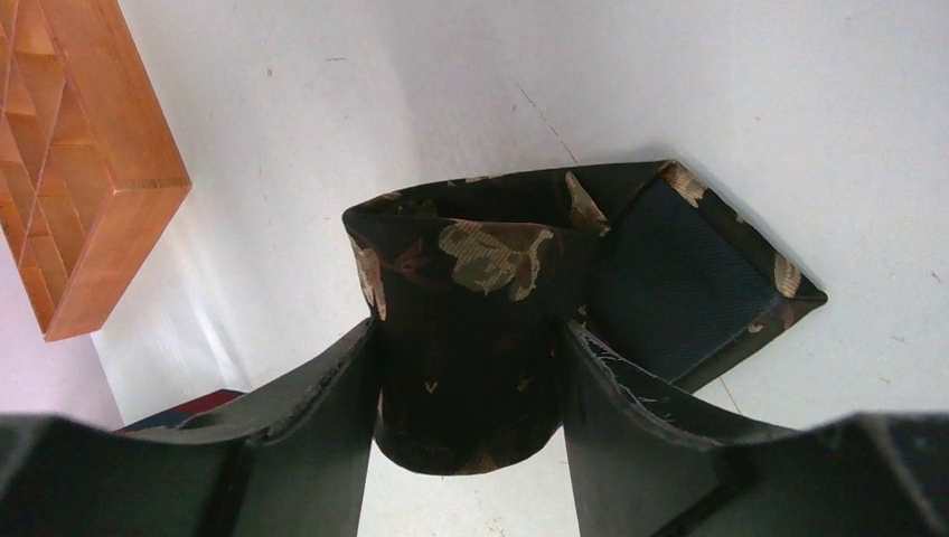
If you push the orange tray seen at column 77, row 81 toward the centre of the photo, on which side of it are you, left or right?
left
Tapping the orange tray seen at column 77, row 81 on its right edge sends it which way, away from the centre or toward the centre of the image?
away from the centre
